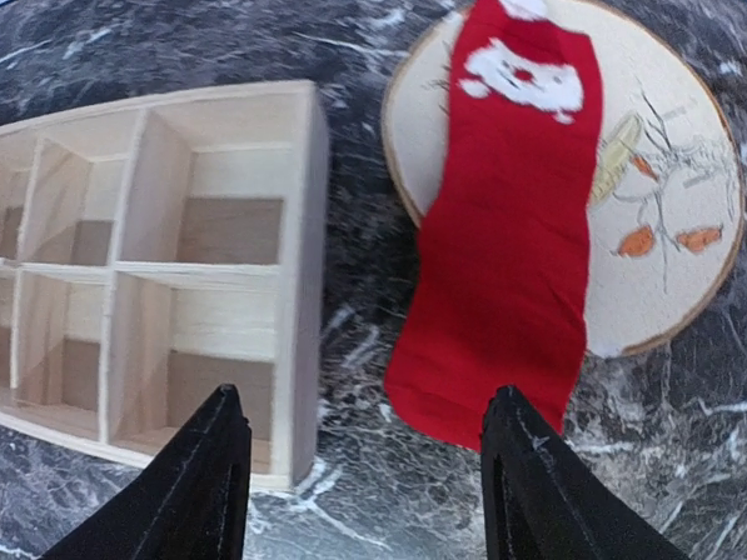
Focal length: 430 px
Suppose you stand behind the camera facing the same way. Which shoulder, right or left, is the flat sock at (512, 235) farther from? Left
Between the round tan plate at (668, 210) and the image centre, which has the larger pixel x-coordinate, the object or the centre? The object
